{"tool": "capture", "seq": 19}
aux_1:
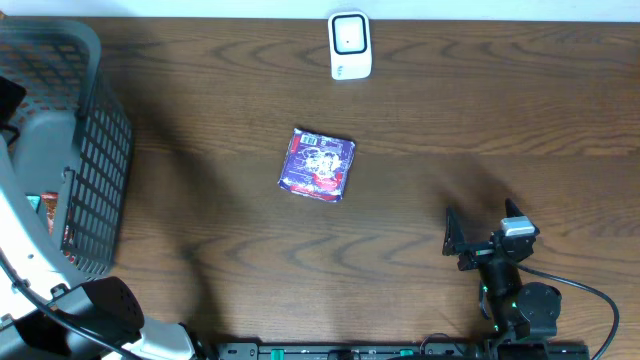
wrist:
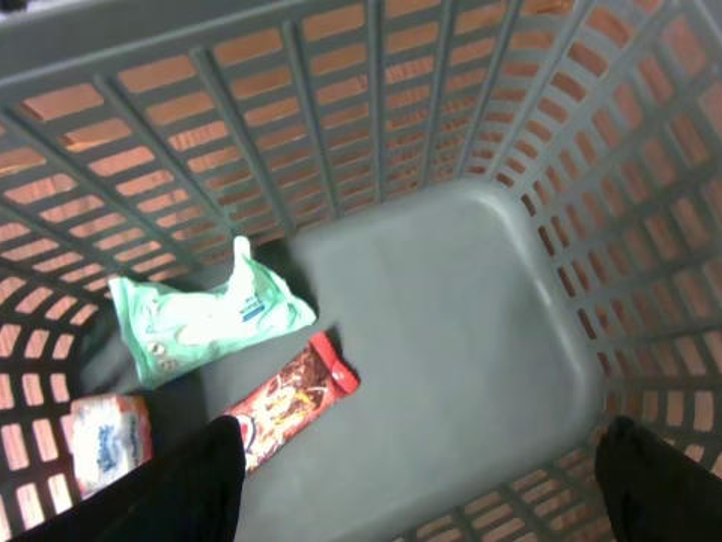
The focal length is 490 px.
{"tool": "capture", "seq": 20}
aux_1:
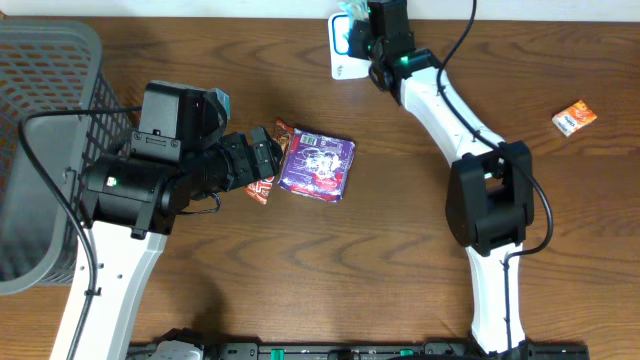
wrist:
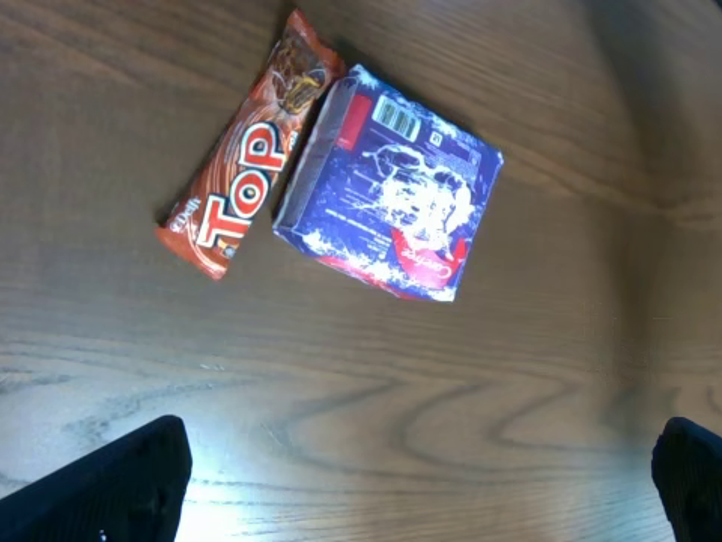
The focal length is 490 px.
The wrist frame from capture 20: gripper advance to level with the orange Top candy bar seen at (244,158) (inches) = 9.6
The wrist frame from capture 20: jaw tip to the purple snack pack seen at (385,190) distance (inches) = 9.4
